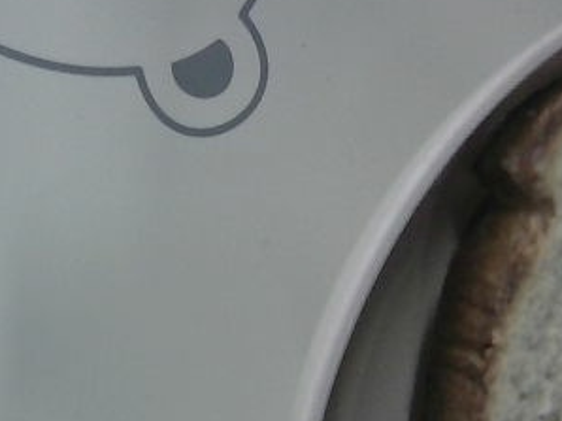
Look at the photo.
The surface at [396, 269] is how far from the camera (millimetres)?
185 millimetres.

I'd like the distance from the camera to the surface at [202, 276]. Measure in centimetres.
22.2 centimetres.

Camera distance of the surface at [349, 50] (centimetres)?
23.0 centimetres.

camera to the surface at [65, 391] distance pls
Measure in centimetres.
21.0 centimetres.

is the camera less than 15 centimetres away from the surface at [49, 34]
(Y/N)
N.

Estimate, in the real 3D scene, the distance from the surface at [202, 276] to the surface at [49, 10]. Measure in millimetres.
74 millimetres.

